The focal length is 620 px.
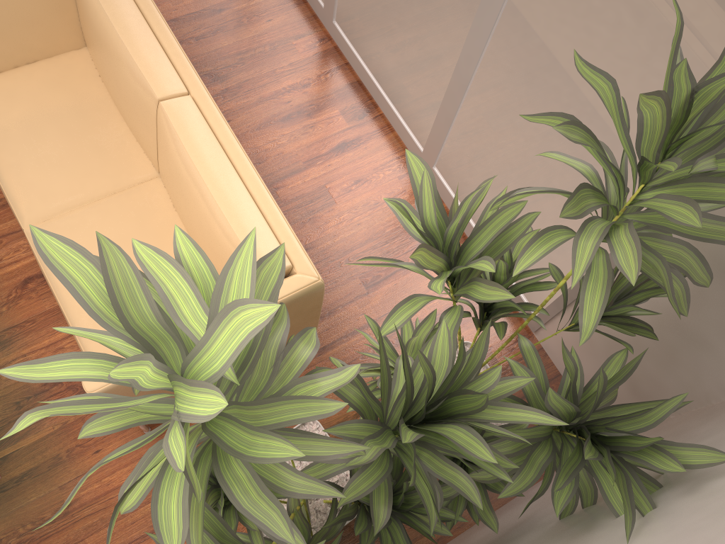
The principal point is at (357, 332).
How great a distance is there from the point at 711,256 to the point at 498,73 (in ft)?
3.48

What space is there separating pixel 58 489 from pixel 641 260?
94.4 inches

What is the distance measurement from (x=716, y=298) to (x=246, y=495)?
5.56 ft

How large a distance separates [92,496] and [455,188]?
2.18 m

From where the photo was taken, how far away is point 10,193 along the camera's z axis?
2.55 m

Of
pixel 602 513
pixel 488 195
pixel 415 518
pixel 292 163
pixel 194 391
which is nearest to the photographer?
pixel 194 391

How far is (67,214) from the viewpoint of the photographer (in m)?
2.56

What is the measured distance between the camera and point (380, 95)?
332 centimetres

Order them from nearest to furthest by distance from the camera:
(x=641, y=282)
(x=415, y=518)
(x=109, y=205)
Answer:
1. (x=641, y=282)
2. (x=415, y=518)
3. (x=109, y=205)

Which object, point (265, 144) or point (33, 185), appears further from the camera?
point (265, 144)

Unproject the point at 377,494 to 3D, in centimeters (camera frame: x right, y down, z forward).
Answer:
(5, 44, 169)

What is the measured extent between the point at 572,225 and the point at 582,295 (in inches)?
41.6

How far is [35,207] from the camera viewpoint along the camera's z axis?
2543 mm

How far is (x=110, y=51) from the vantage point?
7.99 ft

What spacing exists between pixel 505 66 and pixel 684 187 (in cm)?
122

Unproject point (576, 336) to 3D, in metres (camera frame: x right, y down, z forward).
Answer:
(0.98, 0.02, 2.80)

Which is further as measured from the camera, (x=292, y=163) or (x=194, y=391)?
(x=292, y=163)

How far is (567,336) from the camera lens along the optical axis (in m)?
2.86

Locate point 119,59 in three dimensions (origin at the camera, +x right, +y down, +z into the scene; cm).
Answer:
(-91, -104, 239)

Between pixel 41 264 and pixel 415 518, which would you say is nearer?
pixel 415 518

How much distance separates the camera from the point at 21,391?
2.71 m

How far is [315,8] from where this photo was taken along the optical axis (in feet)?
11.5

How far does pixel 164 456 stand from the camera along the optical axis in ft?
3.74
